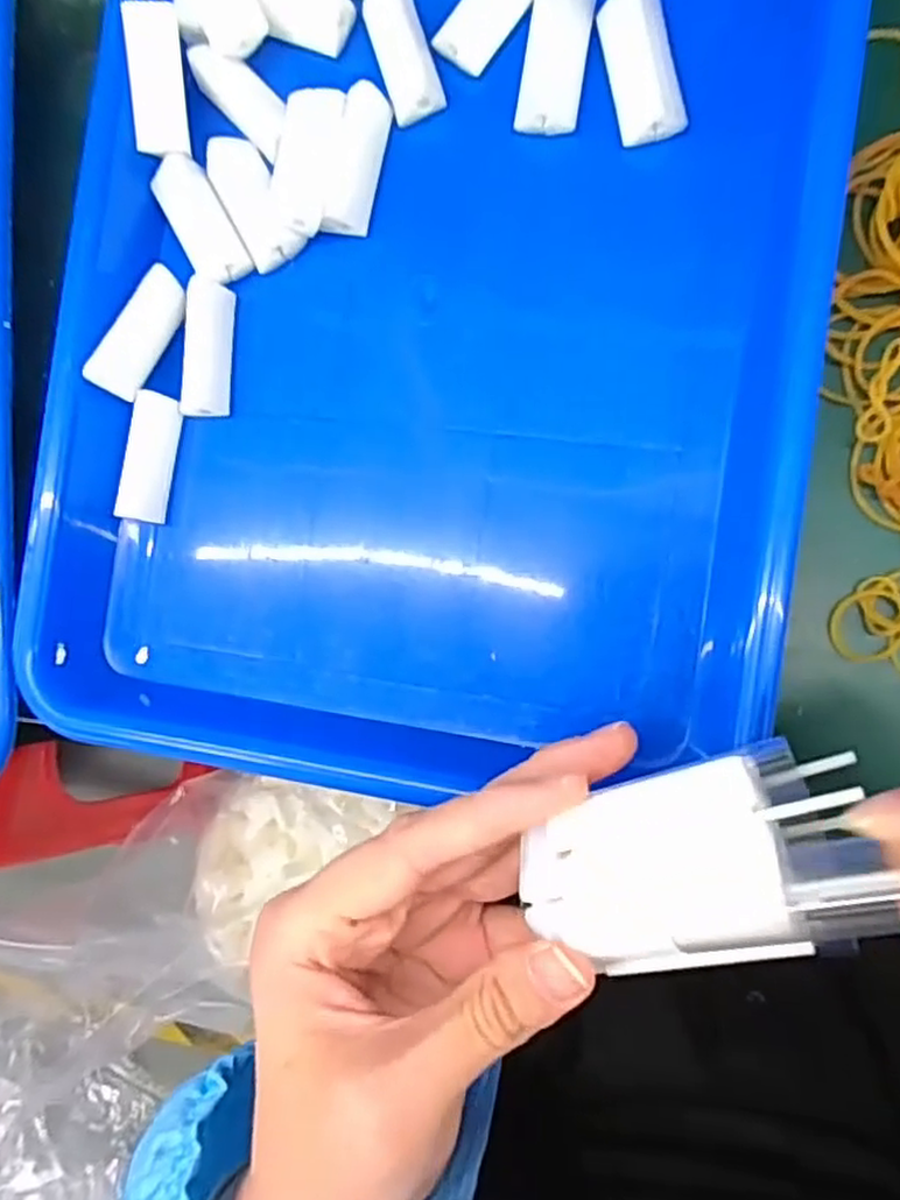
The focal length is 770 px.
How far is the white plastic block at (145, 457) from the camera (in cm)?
27.9
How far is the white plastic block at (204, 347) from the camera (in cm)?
27.7
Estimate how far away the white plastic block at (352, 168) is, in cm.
26.8
